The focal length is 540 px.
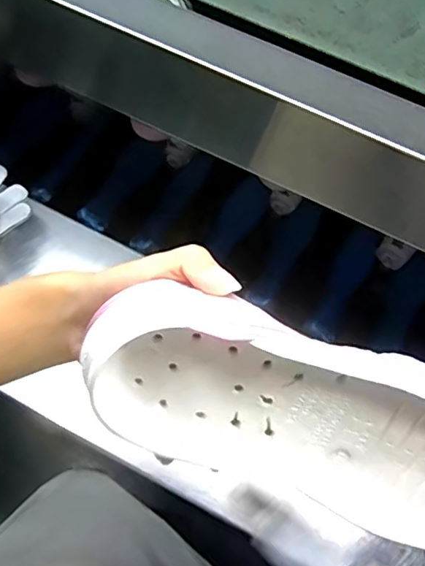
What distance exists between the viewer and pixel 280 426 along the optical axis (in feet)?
0.92

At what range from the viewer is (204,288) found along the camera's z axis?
25.9 centimetres

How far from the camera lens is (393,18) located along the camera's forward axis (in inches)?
14.08

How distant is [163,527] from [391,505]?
344 mm

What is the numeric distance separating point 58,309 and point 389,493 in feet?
0.67

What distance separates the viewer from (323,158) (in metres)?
0.75

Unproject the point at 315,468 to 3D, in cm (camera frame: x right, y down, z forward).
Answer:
(5.6, 9.9, 29.5)

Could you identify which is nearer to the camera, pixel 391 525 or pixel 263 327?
pixel 263 327

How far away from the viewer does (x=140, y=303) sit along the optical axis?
0.836ft

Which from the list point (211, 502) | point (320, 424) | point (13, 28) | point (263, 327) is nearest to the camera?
point (263, 327)

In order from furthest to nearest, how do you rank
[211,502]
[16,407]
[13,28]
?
[16,407], [13,28], [211,502]

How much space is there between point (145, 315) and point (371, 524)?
0.589 ft

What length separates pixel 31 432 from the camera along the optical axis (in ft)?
3.02

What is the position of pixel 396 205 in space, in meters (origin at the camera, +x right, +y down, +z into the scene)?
(0.259, -0.109, 0.737)

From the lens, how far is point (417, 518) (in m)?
0.30

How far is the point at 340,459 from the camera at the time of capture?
0.29 metres

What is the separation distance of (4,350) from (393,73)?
29.1cm

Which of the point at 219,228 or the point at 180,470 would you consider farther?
the point at 219,228

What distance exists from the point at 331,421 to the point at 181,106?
22.87 inches

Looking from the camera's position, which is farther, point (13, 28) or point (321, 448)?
point (13, 28)

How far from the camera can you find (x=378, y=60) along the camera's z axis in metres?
0.34

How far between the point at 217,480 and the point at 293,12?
469mm

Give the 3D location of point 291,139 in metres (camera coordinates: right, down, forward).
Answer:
(0.115, -0.207, 0.761)
